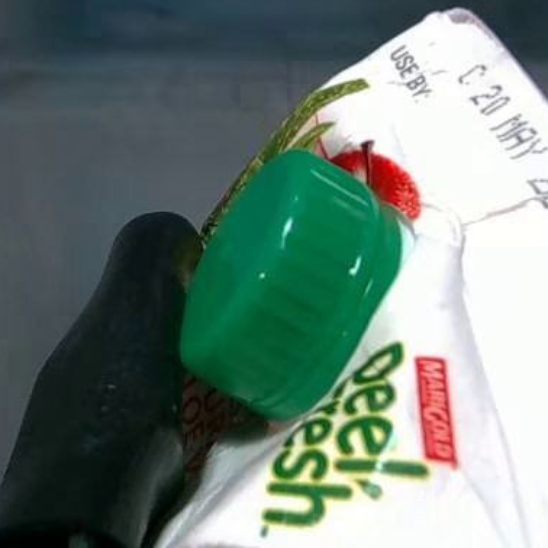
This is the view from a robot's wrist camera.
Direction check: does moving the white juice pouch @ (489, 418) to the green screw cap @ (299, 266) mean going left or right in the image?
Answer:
left
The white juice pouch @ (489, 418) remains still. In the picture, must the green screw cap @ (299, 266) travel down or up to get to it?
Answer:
down
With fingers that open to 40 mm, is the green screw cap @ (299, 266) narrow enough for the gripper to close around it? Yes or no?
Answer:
yes
